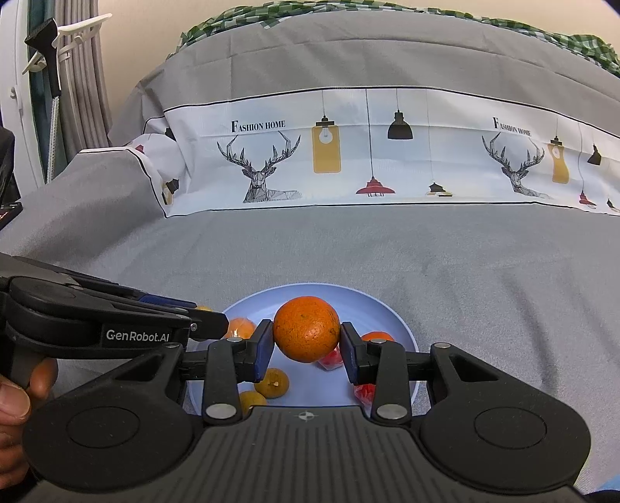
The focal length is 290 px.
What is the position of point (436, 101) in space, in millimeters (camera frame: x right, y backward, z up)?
(294, -542, 364)

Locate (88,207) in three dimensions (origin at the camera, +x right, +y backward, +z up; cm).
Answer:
(-36.3, -37.1, 8.8)

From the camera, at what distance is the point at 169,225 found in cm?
54.9

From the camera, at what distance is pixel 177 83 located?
0.592m

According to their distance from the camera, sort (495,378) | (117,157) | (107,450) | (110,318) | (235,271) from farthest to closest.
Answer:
(117,157) → (235,271) → (110,318) → (495,378) → (107,450)

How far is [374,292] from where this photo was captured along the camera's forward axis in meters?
0.336

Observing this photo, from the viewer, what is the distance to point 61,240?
319 mm

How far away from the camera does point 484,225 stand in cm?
44.0

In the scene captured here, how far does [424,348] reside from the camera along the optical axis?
253 mm

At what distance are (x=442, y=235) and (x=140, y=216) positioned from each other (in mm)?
562

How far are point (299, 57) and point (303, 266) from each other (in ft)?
1.684

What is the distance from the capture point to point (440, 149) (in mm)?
580

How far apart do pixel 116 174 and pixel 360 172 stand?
1.688 feet

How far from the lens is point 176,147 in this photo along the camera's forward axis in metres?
0.618

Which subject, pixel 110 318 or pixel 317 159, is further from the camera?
pixel 317 159

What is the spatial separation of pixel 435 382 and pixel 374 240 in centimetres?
36.9

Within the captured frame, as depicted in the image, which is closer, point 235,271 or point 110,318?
point 110,318

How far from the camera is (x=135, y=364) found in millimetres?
74

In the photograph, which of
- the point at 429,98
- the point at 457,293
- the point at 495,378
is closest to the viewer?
the point at 495,378

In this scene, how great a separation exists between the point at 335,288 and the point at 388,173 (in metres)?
0.401

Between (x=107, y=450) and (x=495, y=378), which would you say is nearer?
(x=107, y=450)

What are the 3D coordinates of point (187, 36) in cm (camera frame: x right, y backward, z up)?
(-37.7, -64.4, 70.1)

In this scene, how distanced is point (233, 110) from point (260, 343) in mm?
664
